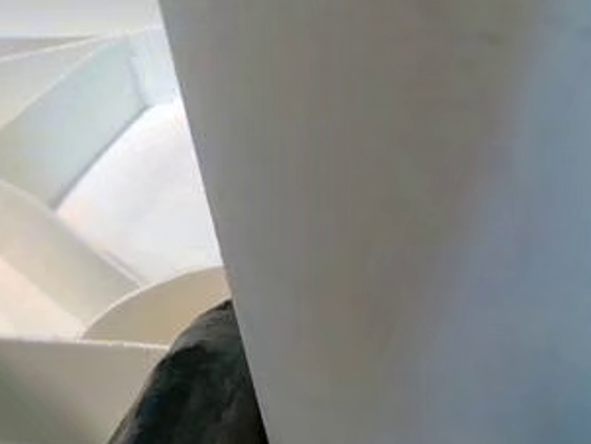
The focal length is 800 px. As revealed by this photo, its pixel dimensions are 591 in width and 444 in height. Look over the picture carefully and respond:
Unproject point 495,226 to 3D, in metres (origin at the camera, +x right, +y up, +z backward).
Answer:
(0.014, 0.000, -0.052)

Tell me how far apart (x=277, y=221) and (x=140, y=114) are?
29.8 centimetres

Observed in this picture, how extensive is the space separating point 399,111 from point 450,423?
0.94 inches

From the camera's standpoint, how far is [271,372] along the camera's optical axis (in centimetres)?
6.2

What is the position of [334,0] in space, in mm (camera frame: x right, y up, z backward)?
(3, 14, -50)

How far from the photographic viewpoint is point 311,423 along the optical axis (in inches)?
2.45

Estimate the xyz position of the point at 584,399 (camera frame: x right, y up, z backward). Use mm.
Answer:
(22, -14, -59)

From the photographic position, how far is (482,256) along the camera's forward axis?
0.174 feet

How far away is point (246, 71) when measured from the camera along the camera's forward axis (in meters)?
0.053

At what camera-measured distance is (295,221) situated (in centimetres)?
5.5

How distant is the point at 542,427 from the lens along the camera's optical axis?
0.059 meters

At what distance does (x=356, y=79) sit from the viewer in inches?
2.00

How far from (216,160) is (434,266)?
17 millimetres

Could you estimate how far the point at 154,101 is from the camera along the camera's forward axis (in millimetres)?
350

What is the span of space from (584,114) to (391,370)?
0.022 m

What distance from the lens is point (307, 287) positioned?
0.056 metres

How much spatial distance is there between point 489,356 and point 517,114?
0.057 ft

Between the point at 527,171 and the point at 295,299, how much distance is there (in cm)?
1.9
